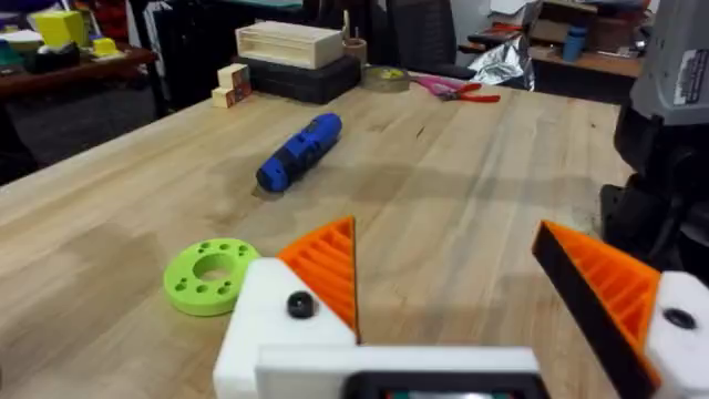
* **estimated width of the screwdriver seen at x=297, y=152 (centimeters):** 5.0
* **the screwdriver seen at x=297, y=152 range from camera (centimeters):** 54.2
